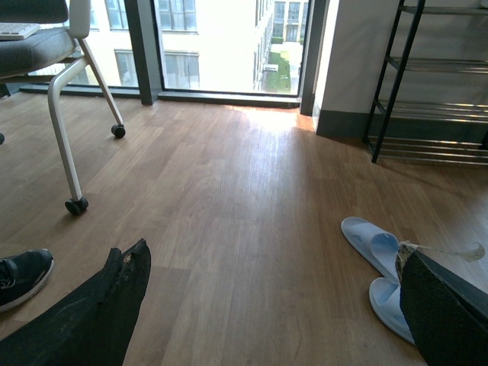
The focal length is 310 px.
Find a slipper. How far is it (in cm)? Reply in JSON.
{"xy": [378, 245], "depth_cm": 76.3}
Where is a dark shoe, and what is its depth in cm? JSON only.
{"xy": [24, 272], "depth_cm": 65.4}
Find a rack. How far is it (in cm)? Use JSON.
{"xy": [451, 152], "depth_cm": 124.9}
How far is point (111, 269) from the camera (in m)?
0.08
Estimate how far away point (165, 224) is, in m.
0.85
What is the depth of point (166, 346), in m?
0.58
